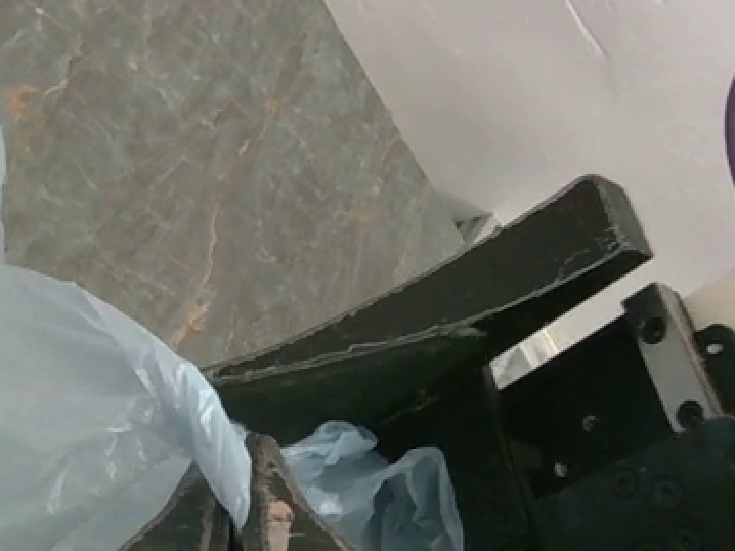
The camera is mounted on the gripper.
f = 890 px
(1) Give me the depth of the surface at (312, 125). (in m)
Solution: 0.598 metres or so.
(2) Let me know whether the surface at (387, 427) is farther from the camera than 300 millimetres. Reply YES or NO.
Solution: NO
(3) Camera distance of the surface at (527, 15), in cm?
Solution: The depth is 61.9 centimetres.
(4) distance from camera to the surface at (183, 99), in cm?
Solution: I'd say 51.9 centimetres.
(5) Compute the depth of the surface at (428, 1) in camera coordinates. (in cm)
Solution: Roughly 64.2 centimetres from the viewpoint.
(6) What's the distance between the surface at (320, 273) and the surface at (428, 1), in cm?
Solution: About 21.2 centimetres, straight-line.
